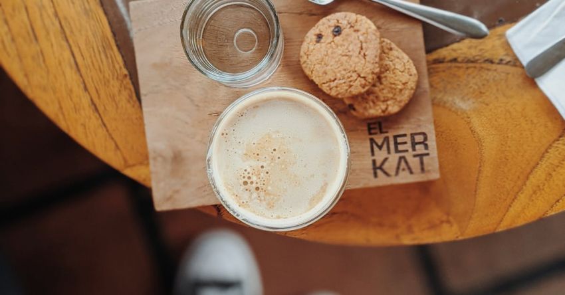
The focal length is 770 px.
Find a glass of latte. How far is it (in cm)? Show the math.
Position in the image: (278, 159)
Opposite edges: (253, 92), (304, 225)
Apparent size = √((304 - 253)² + (225 - 92)²) = 142 px
True size ≈ 8.2 cm
Distance = focal length · true size / apparent size = 770 · 8.2 / 142 = 44.5 cm
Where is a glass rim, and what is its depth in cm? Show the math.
Position in the image: (326, 206)
Opposite edges: (211, 131), (344, 190)
Apparent size = √((344 - 211)² + (190 - 131)²) = 145 px
True size ≈ 8.3 cm
Distance = focal length · true size / apparent size = 770 · 8.3 / 145 = 44.1 cm
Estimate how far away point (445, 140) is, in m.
0.46
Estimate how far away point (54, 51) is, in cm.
46.0
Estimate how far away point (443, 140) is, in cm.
46.1
